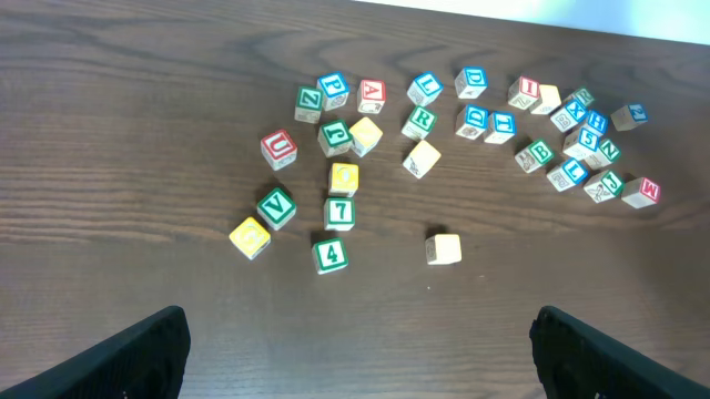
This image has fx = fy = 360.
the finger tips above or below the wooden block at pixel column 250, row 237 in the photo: below
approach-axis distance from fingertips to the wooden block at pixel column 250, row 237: 24 cm
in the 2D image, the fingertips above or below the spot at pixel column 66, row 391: above
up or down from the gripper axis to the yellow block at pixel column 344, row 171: down
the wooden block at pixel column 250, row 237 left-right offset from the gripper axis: left: 11 cm
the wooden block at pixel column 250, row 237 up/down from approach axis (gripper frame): down: 12 cm
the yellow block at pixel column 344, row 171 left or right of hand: left
